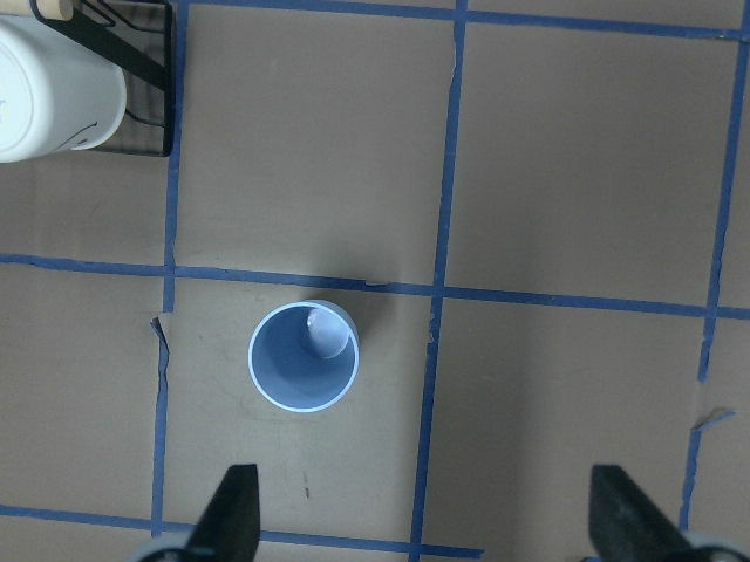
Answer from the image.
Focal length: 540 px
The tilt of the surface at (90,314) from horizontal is 0 degrees.
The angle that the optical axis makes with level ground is 86 degrees.
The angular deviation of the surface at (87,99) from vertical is 1 degree.
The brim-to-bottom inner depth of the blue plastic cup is 10.2 centimetres.
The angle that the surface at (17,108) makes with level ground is 18 degrees.
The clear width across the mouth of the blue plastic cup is 7.2 centimetres.
